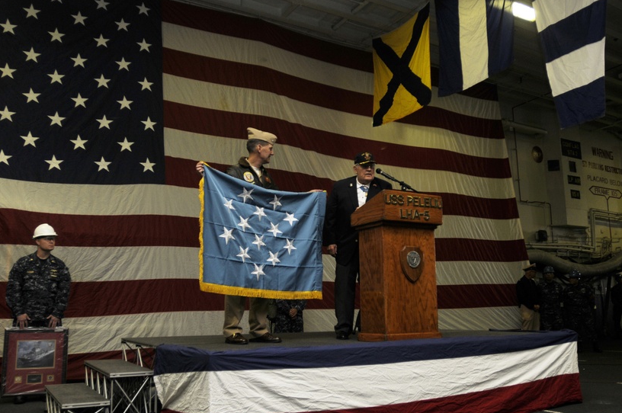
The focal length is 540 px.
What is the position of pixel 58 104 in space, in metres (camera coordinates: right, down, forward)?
(-2.82, -1.14, 6.02)

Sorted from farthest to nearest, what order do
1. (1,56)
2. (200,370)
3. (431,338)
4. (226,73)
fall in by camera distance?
1. (226,73)
2. (1,56)
3. (431,338)
4. (200,370)

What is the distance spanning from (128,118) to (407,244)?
4.16 meters

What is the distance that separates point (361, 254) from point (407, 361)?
79cm

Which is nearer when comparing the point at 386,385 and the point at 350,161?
the point at 386,385

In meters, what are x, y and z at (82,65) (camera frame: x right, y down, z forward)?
(-2.64, -1.62, 6.22)

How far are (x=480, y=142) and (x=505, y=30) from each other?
13.5 ft

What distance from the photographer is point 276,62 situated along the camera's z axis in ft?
24.8

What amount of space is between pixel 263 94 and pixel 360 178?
3.61m

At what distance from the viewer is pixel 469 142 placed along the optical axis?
9493mm

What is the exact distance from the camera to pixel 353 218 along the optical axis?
3.77m

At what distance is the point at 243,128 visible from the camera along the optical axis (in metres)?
7.09

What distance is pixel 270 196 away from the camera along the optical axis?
3751mm

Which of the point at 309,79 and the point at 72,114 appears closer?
the point at 72,114

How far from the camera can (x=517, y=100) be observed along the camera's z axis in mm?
11434

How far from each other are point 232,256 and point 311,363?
93 centimetres

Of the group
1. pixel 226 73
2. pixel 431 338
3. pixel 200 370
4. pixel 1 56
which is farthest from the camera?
pixel 226 73

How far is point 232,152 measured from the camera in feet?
22.9

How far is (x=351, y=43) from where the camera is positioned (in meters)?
8.64

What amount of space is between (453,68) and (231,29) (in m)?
3.01

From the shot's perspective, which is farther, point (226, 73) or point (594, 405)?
point (226, 73)

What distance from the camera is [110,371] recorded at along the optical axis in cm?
348

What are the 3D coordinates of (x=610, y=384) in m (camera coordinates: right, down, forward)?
(2.86, 1.69, 5.09)
